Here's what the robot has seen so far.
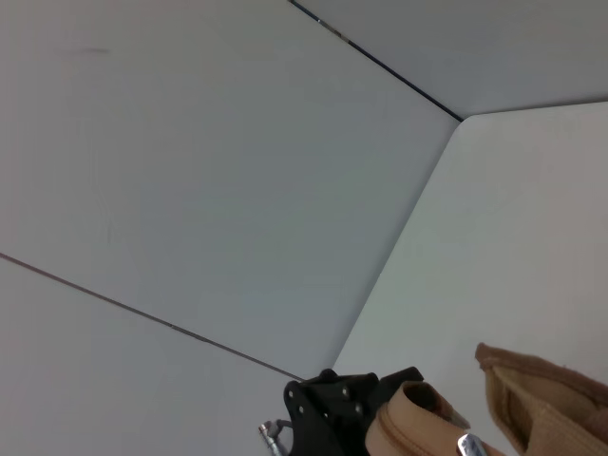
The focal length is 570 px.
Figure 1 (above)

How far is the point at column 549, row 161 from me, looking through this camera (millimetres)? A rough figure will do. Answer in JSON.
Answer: {"result_mm": 569}
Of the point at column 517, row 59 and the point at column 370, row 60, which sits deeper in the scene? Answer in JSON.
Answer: {"result": "point at column 370, row 60"}
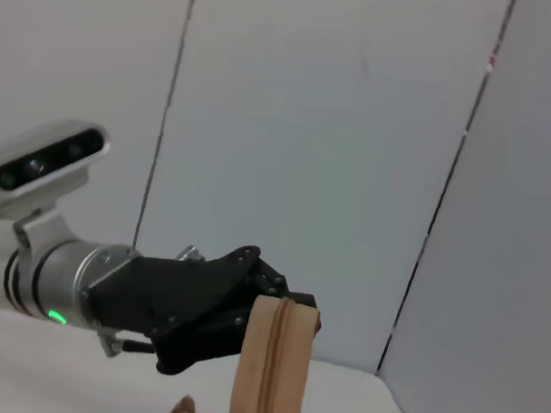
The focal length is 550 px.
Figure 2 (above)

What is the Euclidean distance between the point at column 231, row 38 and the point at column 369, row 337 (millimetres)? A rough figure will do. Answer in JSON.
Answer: {"result_mm": 474}
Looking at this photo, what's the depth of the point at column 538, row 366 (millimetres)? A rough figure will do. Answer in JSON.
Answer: {"result_mm": 540}
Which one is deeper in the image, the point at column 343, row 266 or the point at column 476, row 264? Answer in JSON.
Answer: {"result": "point at column 343, row 266"}
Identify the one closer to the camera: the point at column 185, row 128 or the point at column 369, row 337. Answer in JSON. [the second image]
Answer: {"result": "point at column 185, row 128"}
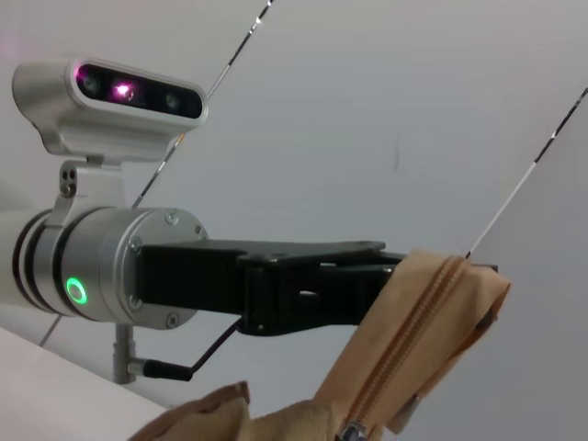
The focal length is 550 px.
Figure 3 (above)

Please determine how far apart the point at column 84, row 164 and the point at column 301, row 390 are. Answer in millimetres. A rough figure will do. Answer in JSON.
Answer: {"result_mm": 538}
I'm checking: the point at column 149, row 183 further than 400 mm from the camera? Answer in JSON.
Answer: {"result": true}
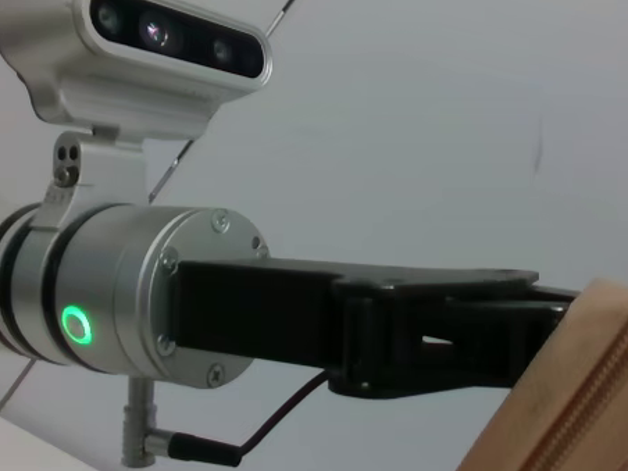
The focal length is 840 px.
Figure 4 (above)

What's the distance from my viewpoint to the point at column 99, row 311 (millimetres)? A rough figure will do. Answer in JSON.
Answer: {"result_mm": 267}
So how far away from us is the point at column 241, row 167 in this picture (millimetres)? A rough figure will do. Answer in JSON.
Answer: {"result_mm": 669}
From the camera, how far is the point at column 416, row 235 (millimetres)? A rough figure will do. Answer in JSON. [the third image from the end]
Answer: {"result_mm": 796}
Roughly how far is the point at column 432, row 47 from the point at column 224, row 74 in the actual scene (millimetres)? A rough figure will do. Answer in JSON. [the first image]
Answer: {"result_mm": 233}
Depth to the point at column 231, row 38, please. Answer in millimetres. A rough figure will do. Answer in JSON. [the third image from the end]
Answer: {"result_mm": 695}
